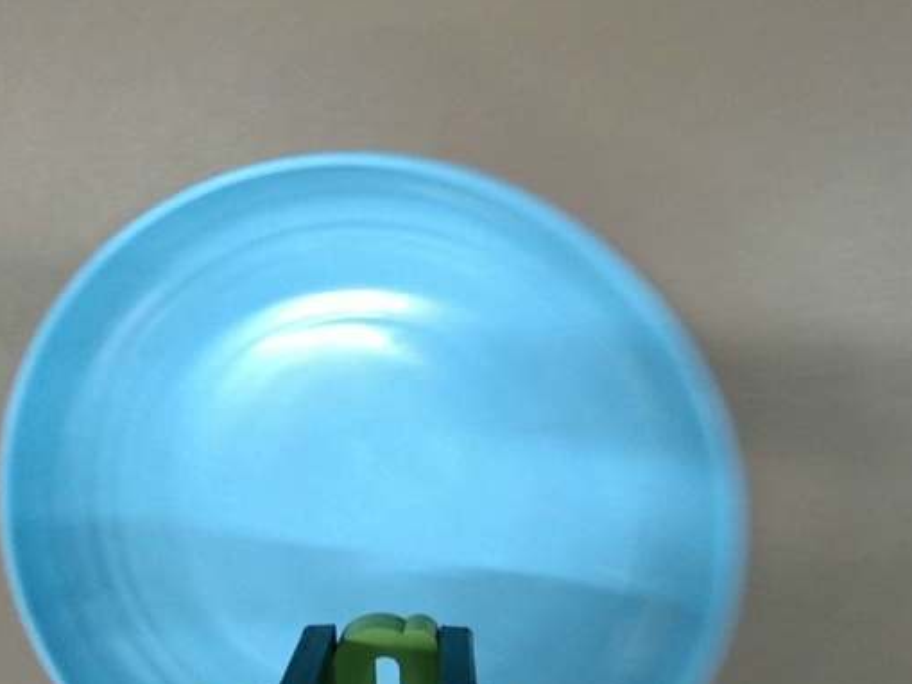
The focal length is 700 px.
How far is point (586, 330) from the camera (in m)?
0.187
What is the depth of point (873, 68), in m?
0.178
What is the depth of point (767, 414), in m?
0.196
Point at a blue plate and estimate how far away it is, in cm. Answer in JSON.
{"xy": [348, 385], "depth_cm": 20.1}
